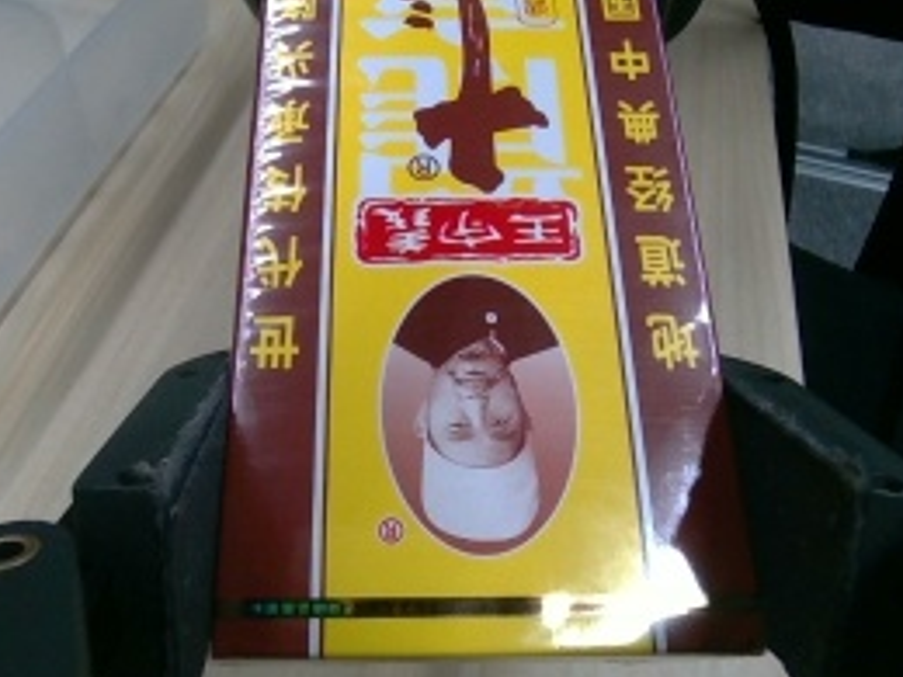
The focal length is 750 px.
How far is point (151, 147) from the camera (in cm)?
26.4
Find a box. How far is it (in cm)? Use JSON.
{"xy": [481, 501], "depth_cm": 8.2}
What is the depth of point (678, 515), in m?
0.08
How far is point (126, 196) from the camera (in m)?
0.25
